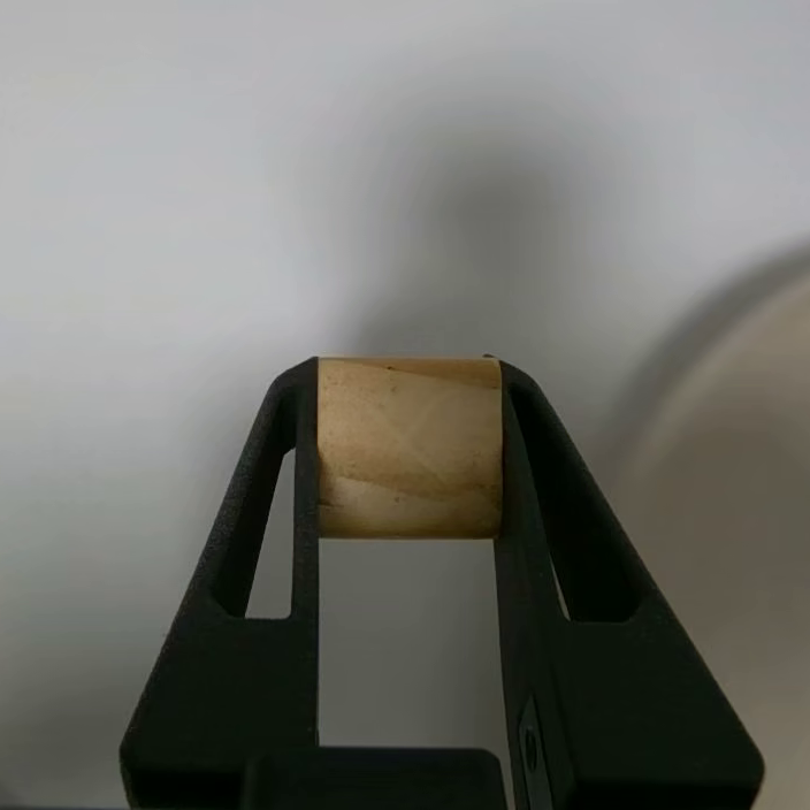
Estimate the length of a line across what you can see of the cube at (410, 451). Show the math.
Physical span ~ 2.8 cm
Endpoints: (410, 360), (410, 539)
Span in the image = 539 - 360 = 179 px
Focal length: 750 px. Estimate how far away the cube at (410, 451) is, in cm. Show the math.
Distance from the camera = focal length * physical span / span in the image = 750 * 2.8 / 179 = 11.7 cm
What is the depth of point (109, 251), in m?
0.196
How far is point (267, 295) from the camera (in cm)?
20.1
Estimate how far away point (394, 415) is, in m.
0.118
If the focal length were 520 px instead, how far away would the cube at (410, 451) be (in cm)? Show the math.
Distance from the camera = focal length * physical span / span in the image = 520 * 2.8 / 179 = 8.1 cm
